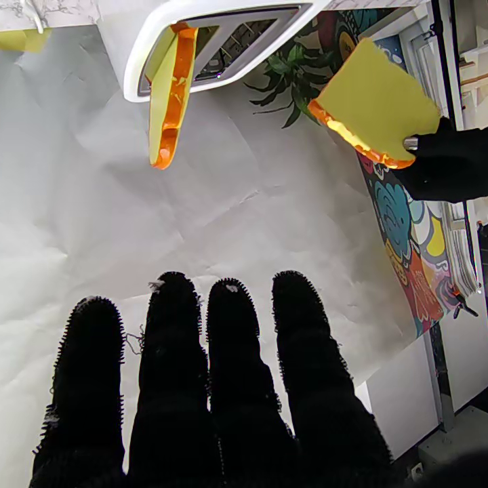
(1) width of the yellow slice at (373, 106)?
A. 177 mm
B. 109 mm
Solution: B.
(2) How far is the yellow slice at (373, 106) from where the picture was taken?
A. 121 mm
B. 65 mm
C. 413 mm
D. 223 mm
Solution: C.
